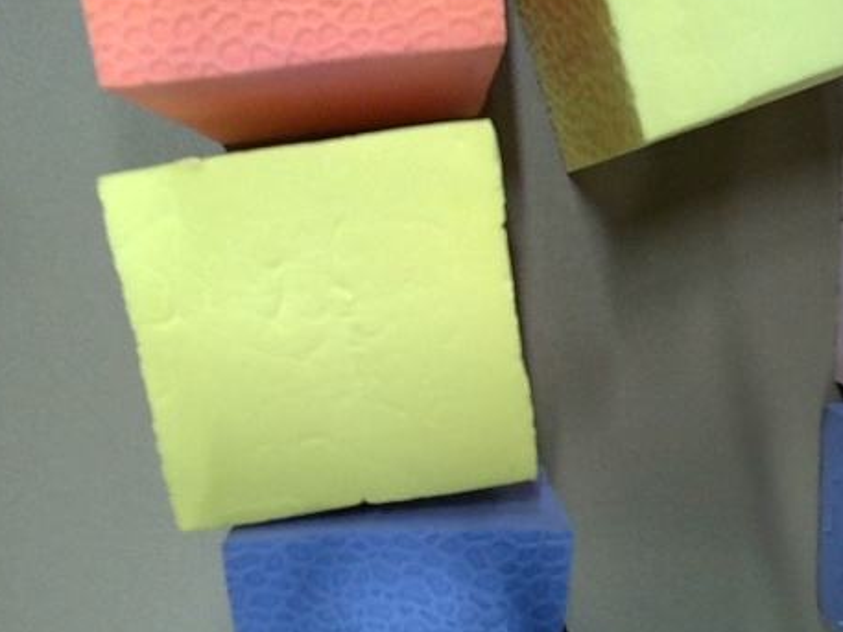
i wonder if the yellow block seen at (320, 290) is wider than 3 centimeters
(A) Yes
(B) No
(A)
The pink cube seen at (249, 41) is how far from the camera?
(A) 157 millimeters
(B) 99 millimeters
(B)
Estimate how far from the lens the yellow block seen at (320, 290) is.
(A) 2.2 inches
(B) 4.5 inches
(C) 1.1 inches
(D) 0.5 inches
(B)
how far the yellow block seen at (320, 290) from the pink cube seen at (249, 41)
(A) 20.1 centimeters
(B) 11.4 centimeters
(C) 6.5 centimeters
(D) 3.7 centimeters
(D)
